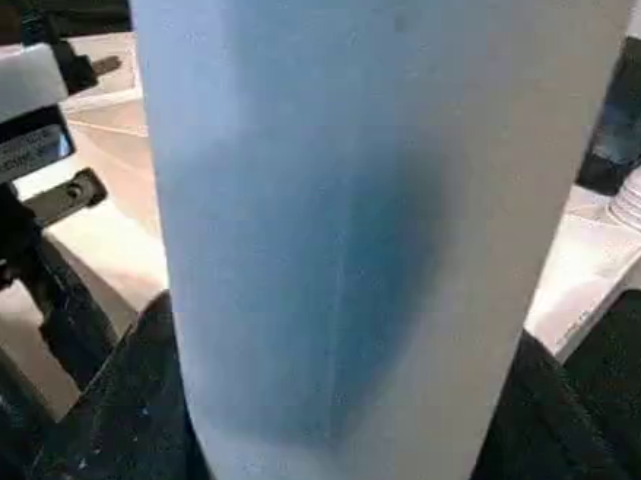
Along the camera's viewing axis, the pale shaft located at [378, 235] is 5.0 cm out.
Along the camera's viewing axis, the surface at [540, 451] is 6.7 cm out.
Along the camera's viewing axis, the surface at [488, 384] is 6.5 cm out.
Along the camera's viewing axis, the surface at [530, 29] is 4.4 cm out.
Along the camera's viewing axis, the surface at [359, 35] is 4.2 cm out.
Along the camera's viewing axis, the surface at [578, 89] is 4.9 cm out.
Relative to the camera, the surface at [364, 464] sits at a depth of 6.3 cm.
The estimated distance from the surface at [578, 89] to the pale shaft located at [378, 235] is 2.0 cm.
